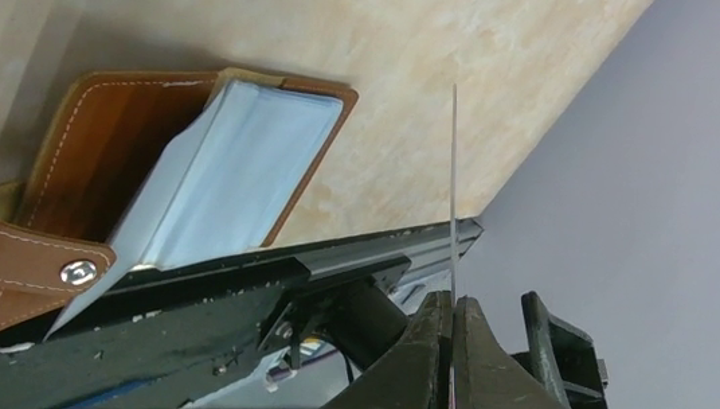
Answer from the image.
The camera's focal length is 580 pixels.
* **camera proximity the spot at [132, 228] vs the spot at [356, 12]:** the spot at [132, 228]
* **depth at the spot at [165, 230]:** 26 centimetres
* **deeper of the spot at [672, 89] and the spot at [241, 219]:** the spot at [672, 89]
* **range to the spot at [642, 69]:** 65 centimetres
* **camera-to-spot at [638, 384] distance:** 66 centimetres
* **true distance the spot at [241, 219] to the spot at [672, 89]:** 56 centimetres
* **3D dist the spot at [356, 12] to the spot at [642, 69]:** 52 centimetres
